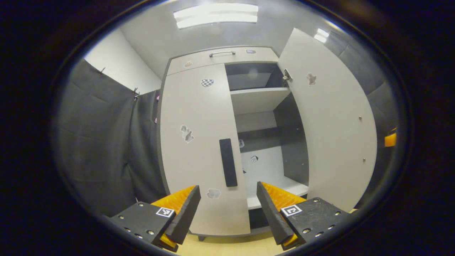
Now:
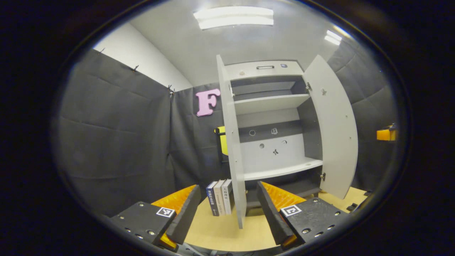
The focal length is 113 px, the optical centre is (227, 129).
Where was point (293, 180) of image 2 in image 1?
hidden
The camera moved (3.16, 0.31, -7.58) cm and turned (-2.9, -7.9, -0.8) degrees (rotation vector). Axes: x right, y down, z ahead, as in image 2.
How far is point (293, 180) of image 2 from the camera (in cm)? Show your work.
Match in image 1: hidden, so can't triangulate
Depth by eye ≈ 79.8 cm
